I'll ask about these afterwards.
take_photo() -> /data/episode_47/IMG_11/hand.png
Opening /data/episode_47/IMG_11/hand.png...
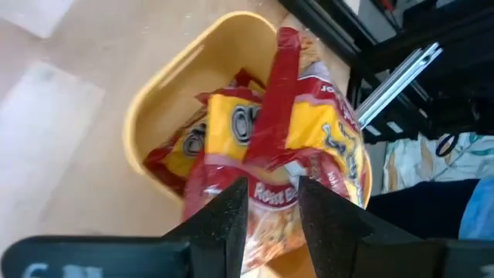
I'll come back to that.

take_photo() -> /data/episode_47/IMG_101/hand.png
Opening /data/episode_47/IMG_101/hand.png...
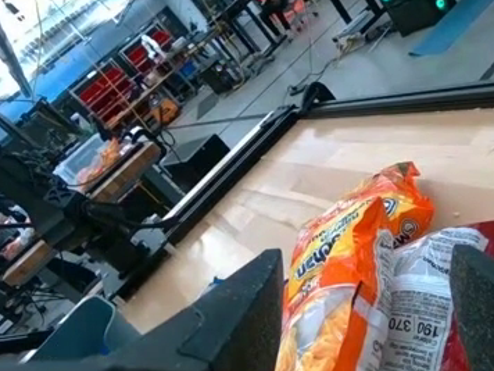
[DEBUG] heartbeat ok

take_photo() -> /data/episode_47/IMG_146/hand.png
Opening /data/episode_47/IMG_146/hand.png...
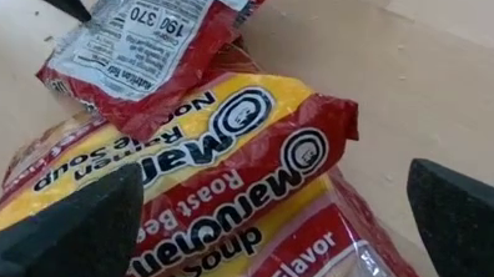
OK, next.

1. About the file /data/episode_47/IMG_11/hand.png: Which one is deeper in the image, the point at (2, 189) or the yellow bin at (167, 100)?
yellow bin at (167, 100)
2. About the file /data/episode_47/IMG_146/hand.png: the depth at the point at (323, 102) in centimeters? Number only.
11.6
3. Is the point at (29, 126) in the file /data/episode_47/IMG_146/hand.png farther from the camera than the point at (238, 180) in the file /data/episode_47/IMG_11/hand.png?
yes
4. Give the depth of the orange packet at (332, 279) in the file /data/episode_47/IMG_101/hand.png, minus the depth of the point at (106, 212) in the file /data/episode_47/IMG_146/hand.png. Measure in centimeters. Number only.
16.2
